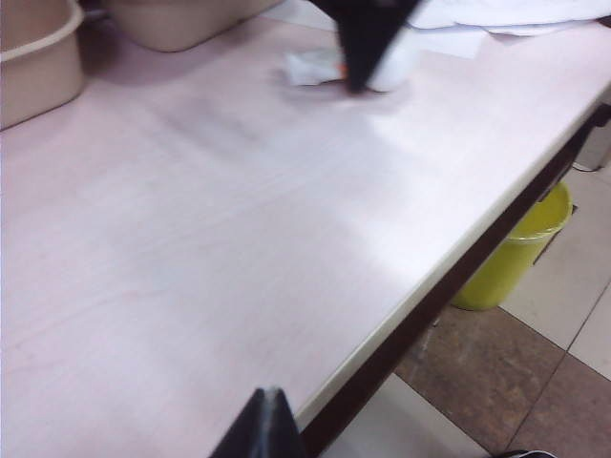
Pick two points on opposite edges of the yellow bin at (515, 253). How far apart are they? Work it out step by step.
Physical span ≈ 32.2 cm
Edges: (469, 310), (569, 194)
Span in pixels = √((569 - 469)² + (310 - 194)²) = 153 px
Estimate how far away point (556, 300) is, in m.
1.00
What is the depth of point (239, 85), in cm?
29.9
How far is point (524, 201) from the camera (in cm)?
35.2
